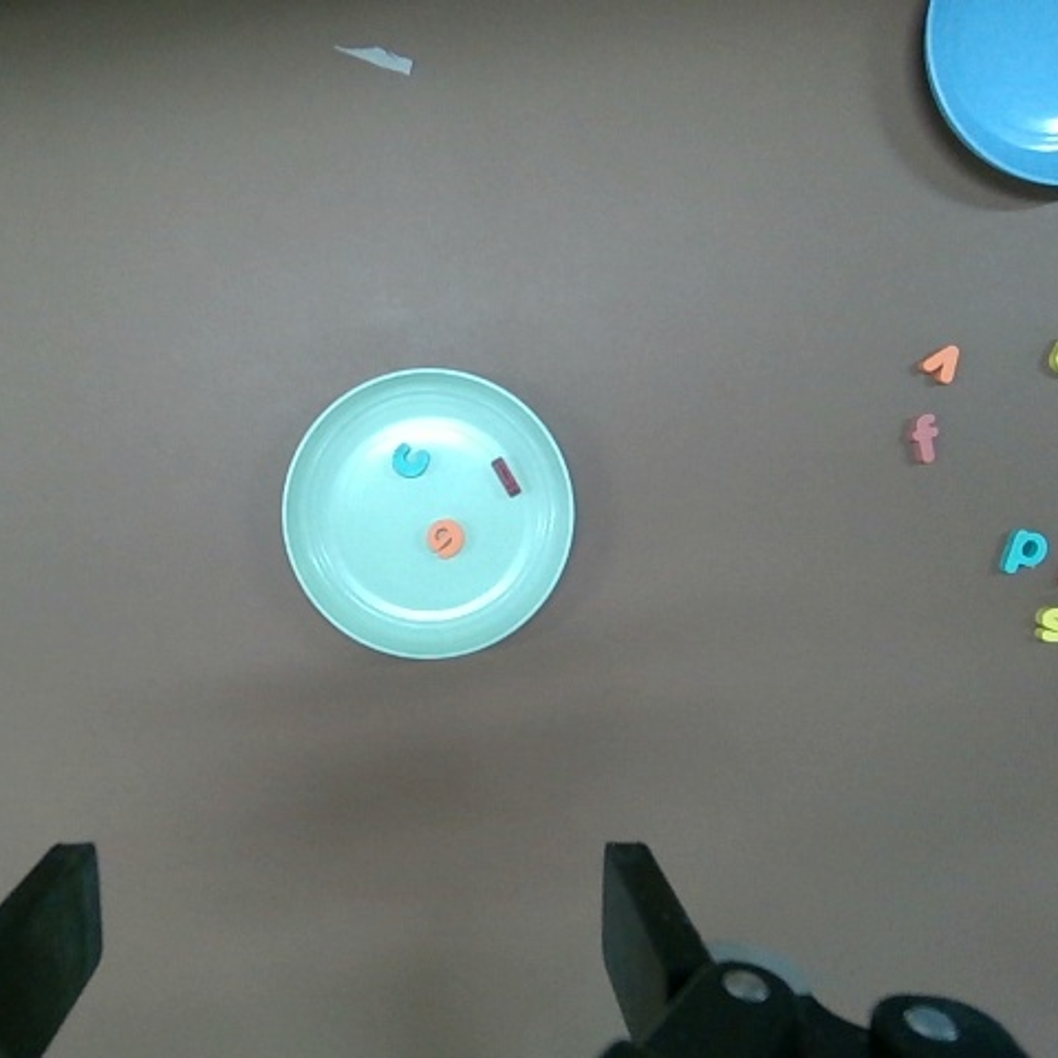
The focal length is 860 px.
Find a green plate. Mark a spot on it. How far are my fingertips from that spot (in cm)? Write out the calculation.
Where the fingertips would meet: pixel (354, 861), depth: about 16.4 cm
Green plate: pixel (393, 468), depth: about 59.5 cm
Forward = object depth - fingertip depth = 59.5 - 16.4 = 43.1 cm
Right of the fingertips: about 0.0 cm
Down from the fingertips: about -11.1 cm
Distance = sqrt(forward^2 + right^2 + down^2) = sqrt(43.1^2 + 0.0^2 + (-11.1)^2) = 44.5 cm
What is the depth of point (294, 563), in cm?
58.4
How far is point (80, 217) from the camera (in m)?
0.590
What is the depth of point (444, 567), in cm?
59.9
